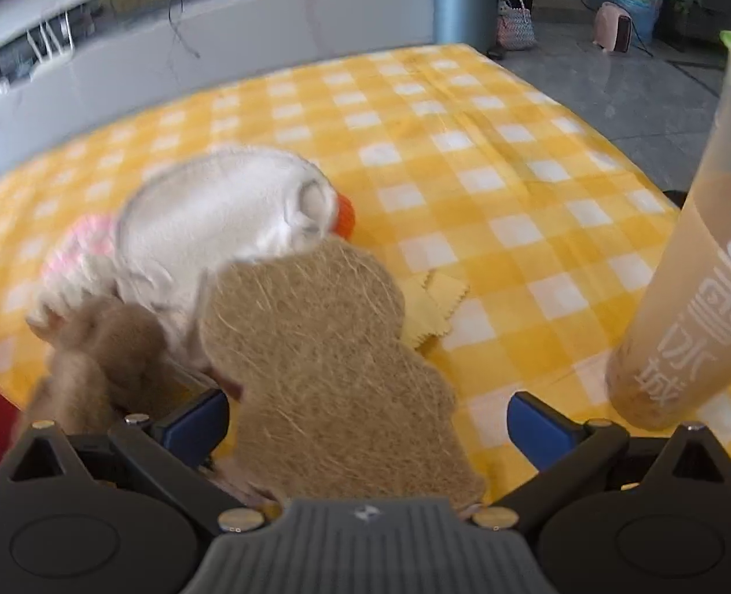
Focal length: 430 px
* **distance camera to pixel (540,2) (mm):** 1608
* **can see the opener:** No
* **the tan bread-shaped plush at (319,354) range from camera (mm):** 136
